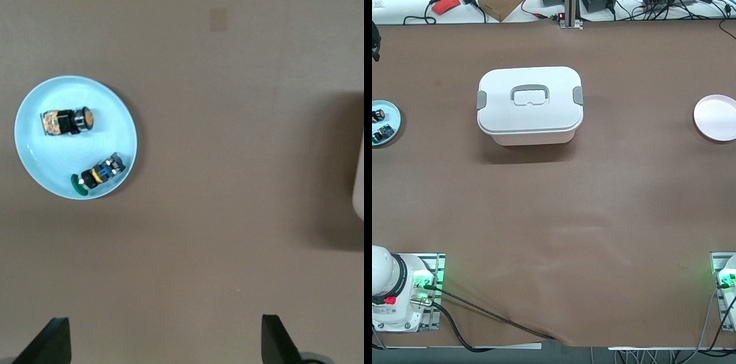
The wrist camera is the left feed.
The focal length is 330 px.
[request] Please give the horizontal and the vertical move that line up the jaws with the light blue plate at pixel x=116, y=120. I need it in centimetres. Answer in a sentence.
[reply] To line the gripper up with the light blue plate at pixel x=116, y=120, it should move 10.0 centimeters to the left and 15.2 centimeters up.
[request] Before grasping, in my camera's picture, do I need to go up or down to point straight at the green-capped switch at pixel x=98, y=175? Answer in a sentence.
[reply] Going by the hand-eye camera, the hand must shift toward the green-capped switch at pixel x=98, y=175 up.
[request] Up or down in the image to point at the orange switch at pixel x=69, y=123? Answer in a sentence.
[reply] To face the orange switch at pixel x=69, y=123 head-on, the arm should shift in its camera frame up.
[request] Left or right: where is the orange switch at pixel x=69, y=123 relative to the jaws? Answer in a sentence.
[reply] To reach the orange switch at pixel x=69, y=123, the hand has to go left.
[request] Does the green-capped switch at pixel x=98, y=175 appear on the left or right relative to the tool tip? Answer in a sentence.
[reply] In this image, the green-capped switch at pixel x=98, y=175 sits on the gripper's left.
